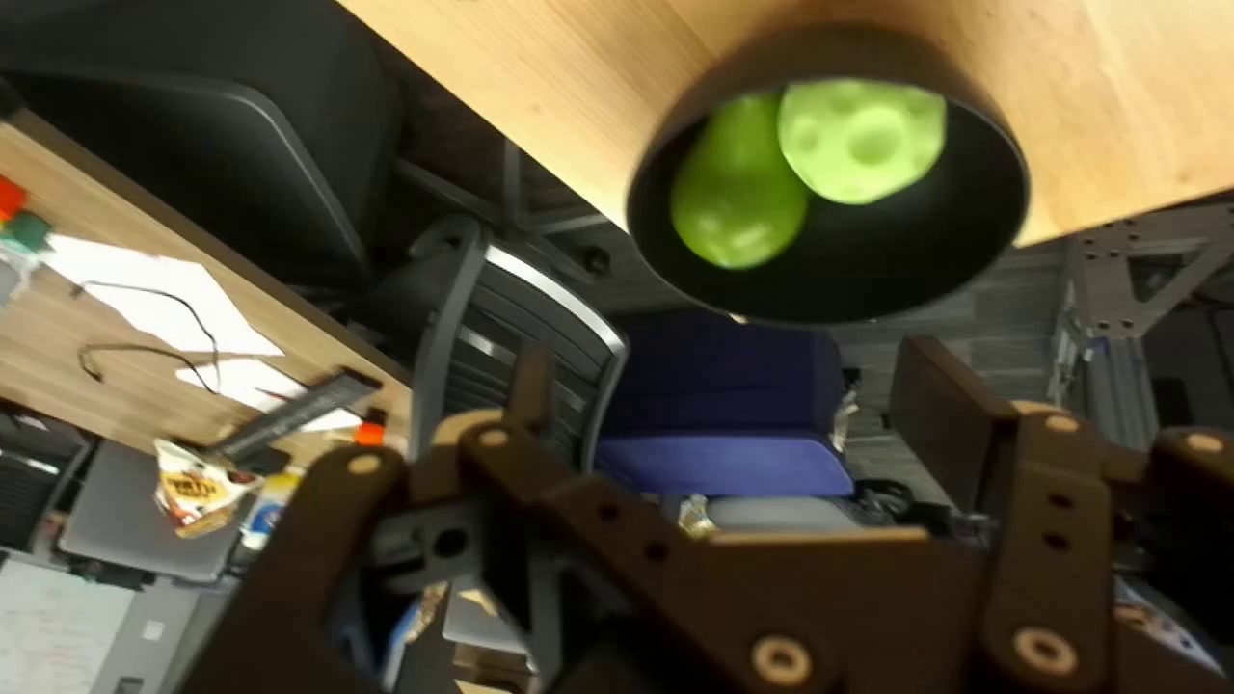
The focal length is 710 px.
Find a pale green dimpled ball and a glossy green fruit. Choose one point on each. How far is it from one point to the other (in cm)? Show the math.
Pale green dimpled ball: at (863, 128), depth ≈ 27.2 cm
Glossy green fruit: at (738, 196), depth ≈ 32.3 cm
Offset across the image ≈ 4.2 cm
Depth offset = 32.3 − 27.2 = 5.1 cm
Total distance = √(offset across the image² + depth offset²) = √(4.2² + 5.1²) = 6.6 cm
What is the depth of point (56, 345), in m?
1.325
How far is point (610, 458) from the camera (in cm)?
212.2
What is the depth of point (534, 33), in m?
0.324
